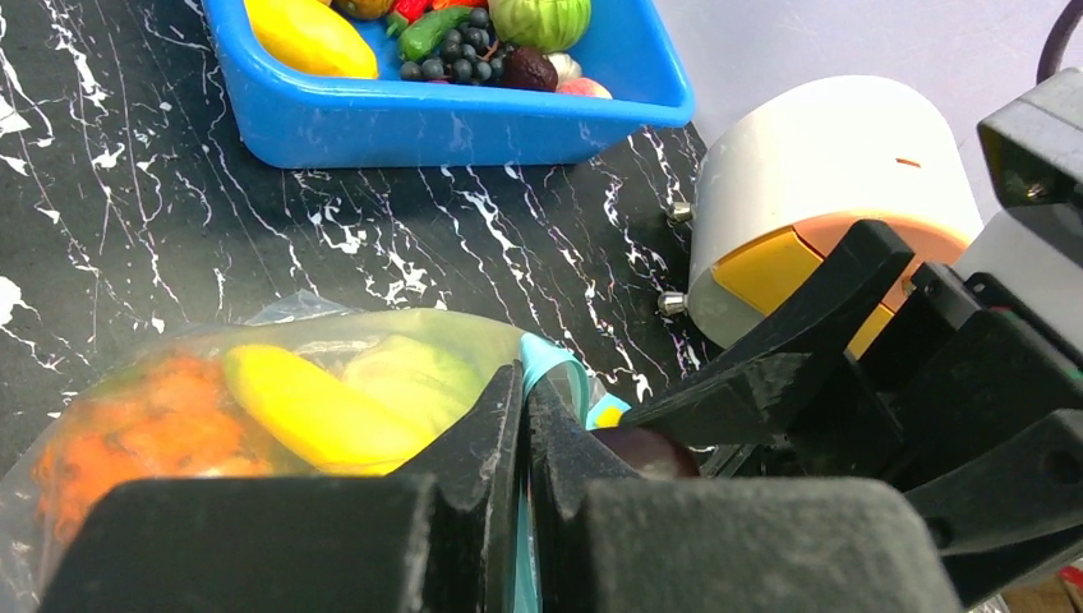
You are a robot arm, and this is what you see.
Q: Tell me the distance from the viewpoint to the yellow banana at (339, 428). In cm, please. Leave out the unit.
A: 22.8
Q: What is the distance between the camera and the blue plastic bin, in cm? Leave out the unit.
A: 32.9
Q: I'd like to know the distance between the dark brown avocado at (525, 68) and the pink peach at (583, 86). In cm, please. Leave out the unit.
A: 6.0
